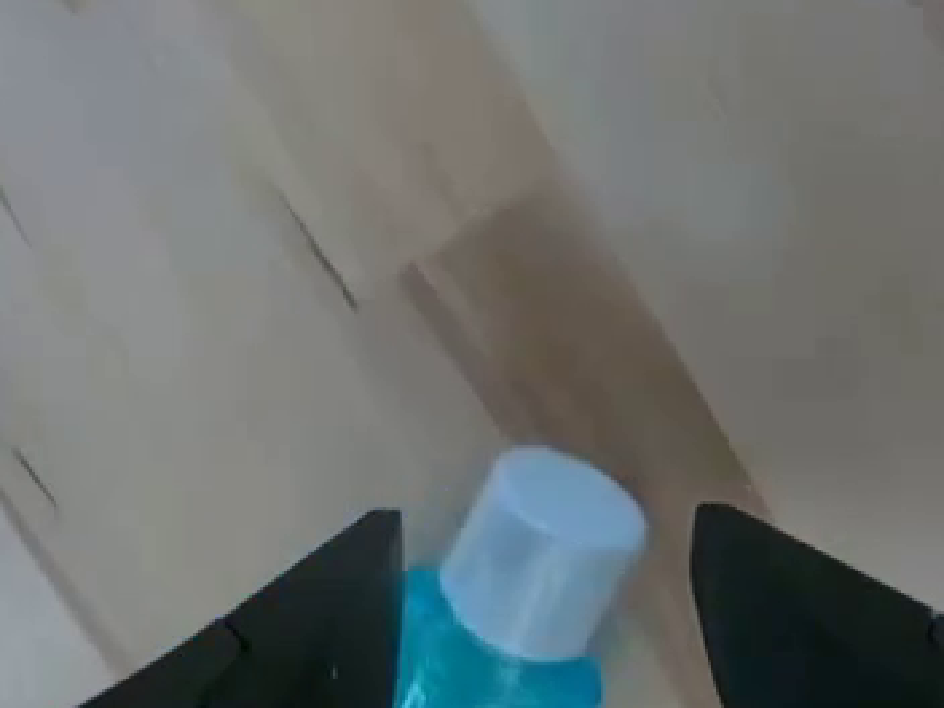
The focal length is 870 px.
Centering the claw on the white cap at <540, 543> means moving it 0.2 centimetres to the left and 0.3 centimetres down.
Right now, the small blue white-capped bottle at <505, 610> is 1.5 centimetres from the gripper tips.
